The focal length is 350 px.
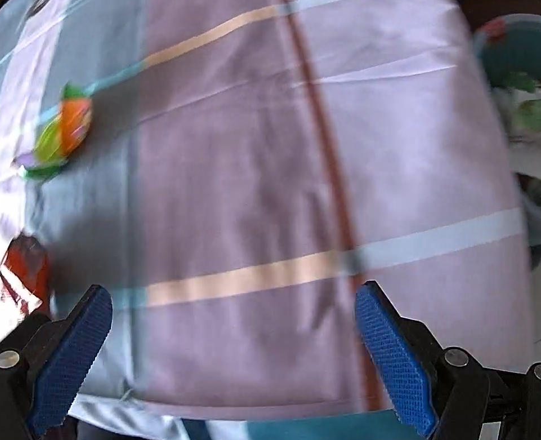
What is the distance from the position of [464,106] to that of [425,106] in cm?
2.7

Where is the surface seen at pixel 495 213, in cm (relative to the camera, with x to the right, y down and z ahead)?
(13.2, -0.2, 17.2)

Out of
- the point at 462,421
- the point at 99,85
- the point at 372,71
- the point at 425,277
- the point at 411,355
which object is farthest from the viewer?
the point at 99,85

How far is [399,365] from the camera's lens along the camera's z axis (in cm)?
8.3

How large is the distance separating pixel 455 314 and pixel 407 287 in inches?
1.29

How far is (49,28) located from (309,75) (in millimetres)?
427

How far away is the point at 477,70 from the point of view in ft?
0.639

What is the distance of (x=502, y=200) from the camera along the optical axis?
0.565ft

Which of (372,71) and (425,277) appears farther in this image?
(372,71)

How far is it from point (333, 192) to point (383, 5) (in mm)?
157

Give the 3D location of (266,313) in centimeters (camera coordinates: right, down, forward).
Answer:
(-0.2, 5.6, 20.1)

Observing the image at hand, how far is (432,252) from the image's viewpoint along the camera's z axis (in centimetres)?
18.0

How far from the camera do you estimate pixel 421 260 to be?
7.15 inches

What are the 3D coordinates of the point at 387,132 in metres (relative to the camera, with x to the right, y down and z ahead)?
(0.073, -0.053, 0.202)

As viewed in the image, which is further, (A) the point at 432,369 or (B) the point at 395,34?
(B) the point at 395,34

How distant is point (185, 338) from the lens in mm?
213

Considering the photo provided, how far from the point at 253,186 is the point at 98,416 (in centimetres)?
21.9

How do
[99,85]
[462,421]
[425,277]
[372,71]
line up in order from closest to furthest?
1. [462,421]
2. [425,277]
3. [372,71]
4. [99,85]

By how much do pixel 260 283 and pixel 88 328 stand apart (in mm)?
126

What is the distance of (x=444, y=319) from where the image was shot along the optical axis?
6.69 inches

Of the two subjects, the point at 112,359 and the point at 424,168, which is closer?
the point at 424,168

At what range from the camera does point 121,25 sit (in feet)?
1.038

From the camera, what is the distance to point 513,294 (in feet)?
0.523
